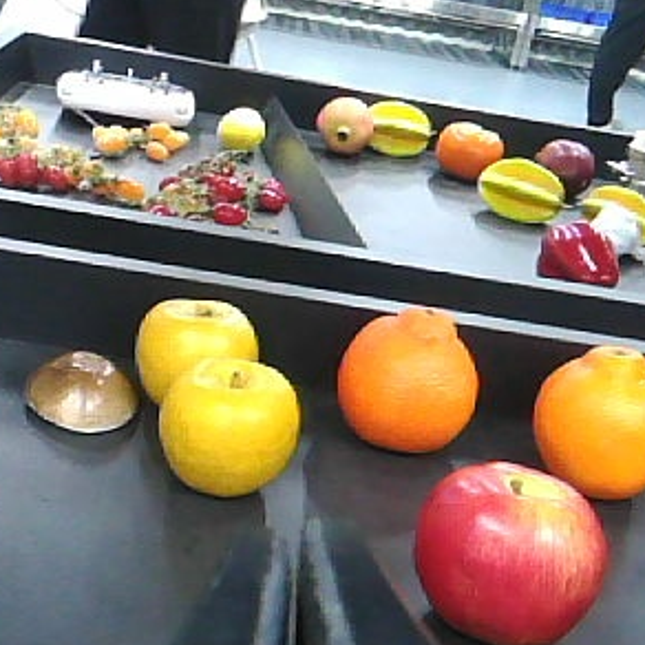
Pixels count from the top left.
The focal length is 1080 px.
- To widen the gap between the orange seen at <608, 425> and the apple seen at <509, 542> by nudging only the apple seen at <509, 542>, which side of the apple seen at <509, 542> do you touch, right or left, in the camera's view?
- Right.
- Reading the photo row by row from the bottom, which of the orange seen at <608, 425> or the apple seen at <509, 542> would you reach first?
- The apple.
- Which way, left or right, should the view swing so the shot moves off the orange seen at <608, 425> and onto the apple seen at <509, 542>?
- Left.
